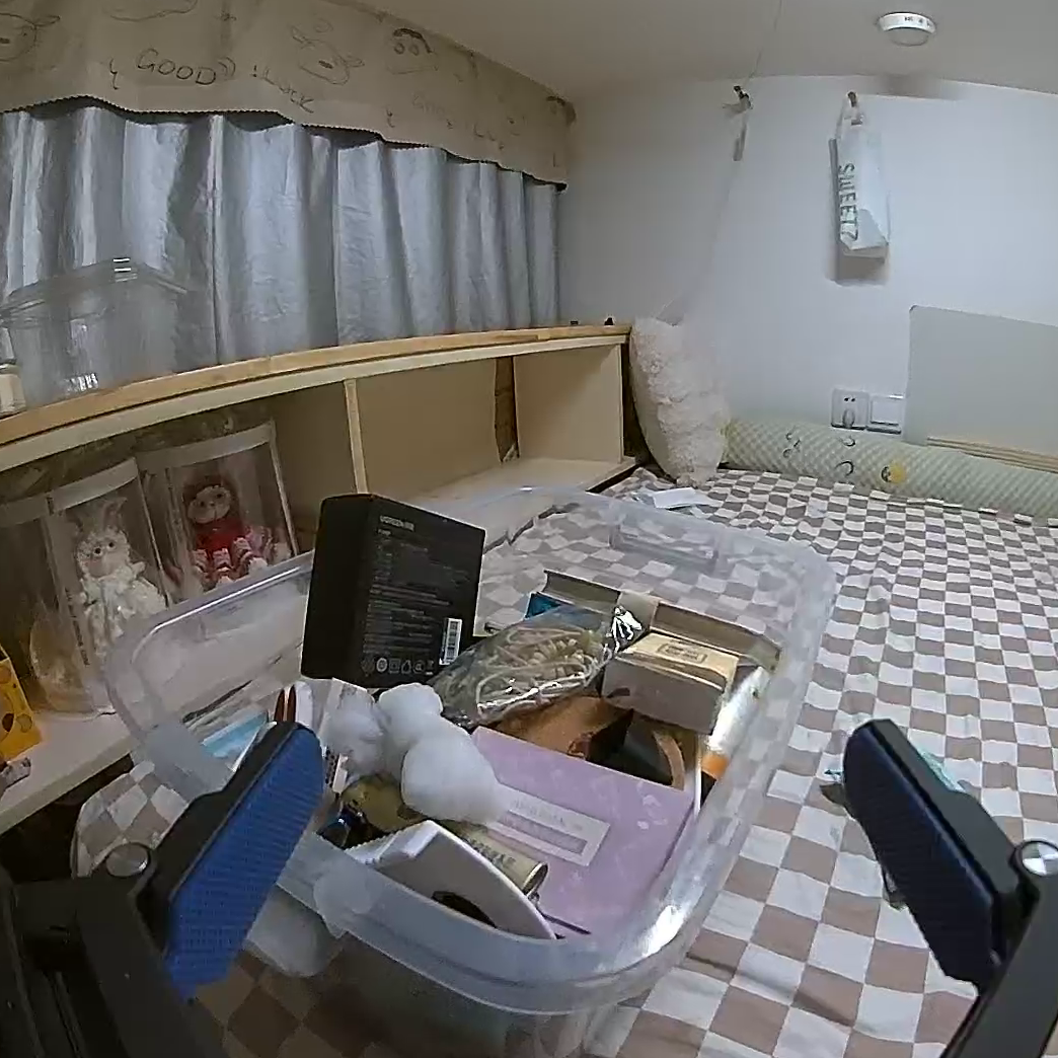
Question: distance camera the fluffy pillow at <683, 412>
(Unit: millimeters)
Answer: Around 1183 millimeters.

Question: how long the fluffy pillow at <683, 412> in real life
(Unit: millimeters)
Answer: It measures roughly 340 millimeters.

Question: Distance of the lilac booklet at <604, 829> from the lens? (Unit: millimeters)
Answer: It's about 199 millimeters away.

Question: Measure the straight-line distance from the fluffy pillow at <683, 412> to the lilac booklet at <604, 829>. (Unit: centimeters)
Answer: About 106.6 centimeters apart.

